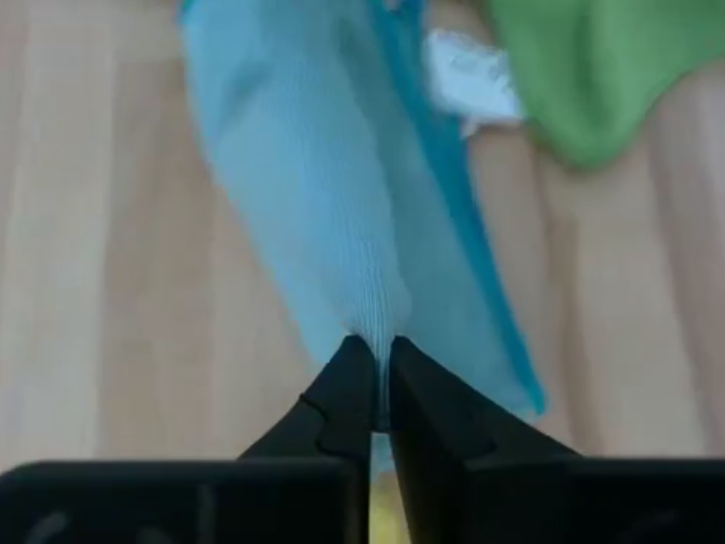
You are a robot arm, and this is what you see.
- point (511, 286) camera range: 19.9cm
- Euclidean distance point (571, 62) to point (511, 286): 9.9cm
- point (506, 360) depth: 18.8cm
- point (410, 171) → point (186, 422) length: 13.1cm
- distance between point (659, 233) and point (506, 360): 8.3cm
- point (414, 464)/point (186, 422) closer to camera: point (414, 464)
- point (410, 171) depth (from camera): 19.0cm
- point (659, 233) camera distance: 20.4cm
